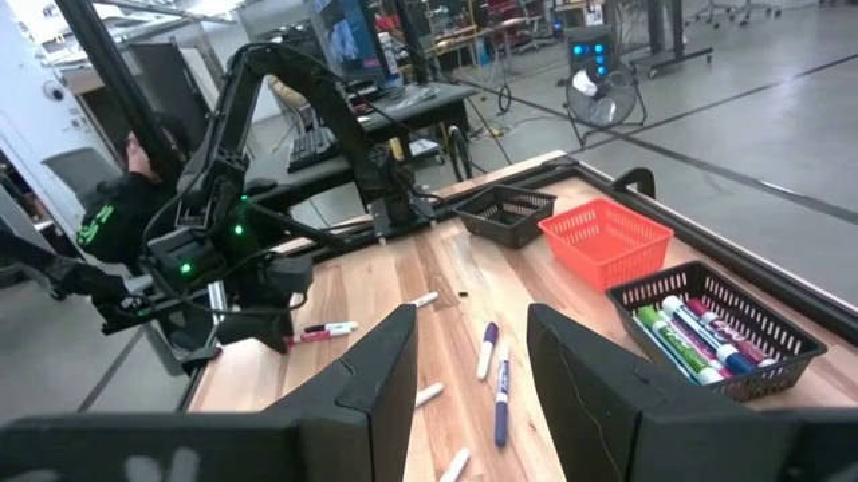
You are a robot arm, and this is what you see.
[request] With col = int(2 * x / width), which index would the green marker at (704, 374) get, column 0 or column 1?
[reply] Column 1
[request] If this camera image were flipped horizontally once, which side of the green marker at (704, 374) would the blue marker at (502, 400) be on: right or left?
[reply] Right
